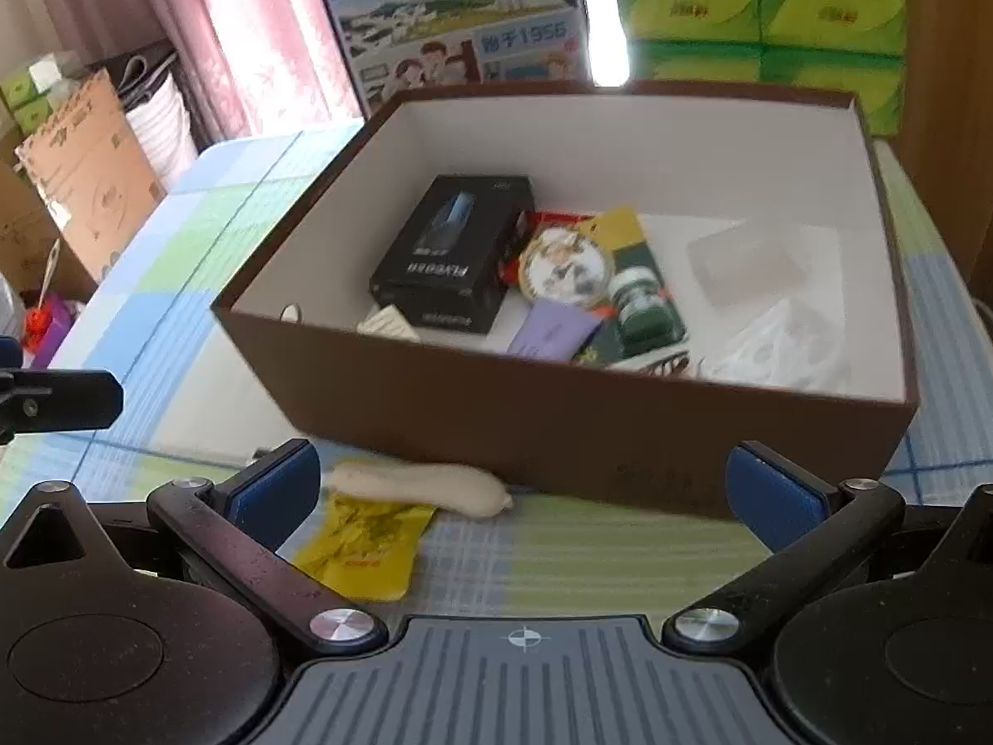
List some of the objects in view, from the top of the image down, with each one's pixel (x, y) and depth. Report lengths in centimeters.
1. green tissue pack: [726, 62]; 50.7 cm
2. green tissue pack: [877, 81]; 45.8 cm
3. brown open box: [702, 156]; 42.0 cm
4. clear plastic container: [734, 265]; 40.1 cm
5. black box: [441, 270]; 40.5 cm
6. purple packet: [551, 330]; 38.5 cm
7. clear plastic bag: [790, 345]; 33.3 cm
8. beige sausage-shaped object: [469, 492]; 31.2 cm
9. yellow plastic packet: [363, 549]; 29.7 cm

